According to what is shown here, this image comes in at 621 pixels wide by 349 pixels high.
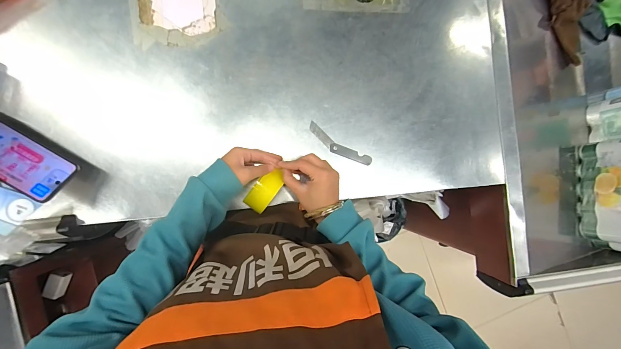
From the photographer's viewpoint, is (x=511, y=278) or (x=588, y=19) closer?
(x=511, y=278)

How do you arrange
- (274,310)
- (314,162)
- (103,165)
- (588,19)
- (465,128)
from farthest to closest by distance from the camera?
(588,19)
(465,128)
(103,165)
(314,162)
(274,310)

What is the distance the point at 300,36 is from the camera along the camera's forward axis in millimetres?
549

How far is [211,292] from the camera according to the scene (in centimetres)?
27.6

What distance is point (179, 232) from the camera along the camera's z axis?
36.4 centimetres

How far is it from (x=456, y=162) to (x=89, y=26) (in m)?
0.755

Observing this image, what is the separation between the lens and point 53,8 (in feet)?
1.667

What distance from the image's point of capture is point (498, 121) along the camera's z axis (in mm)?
619

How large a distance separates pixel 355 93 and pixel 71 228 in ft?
1.901

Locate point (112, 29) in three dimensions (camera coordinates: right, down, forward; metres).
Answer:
(-0.360, -0.264, 0.512)

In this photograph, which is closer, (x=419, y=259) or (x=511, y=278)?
(x=511, y=278)

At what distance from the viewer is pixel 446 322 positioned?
334 mm

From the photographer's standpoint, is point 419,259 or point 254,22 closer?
point 254,22

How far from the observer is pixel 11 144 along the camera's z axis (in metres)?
0.441

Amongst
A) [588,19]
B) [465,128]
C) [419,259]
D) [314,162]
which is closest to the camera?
[314,162]

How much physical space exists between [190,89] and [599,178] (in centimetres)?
92.5

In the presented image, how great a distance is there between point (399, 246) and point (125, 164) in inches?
49.62

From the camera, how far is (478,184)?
1.979ft

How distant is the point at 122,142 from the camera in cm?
50.9

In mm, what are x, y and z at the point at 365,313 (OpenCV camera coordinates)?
(45, 114, 232)

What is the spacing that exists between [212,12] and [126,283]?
483 millimetres

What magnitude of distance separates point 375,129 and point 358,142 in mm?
44

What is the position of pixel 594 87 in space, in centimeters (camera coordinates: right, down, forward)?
(78.0, -24.0, 77.2)
